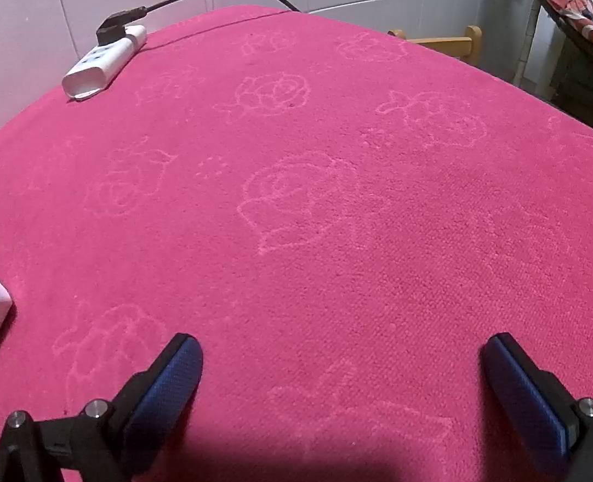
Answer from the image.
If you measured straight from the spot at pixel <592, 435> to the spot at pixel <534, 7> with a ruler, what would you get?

161.7 centimetres

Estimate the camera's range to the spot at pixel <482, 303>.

11.7 centimetres

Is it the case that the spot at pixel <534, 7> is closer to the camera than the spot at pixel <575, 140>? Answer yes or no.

no

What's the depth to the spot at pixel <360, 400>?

10.3 centimetres

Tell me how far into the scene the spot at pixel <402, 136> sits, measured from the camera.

17.8 centimetres

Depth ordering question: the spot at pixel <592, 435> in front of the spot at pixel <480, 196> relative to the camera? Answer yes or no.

yes

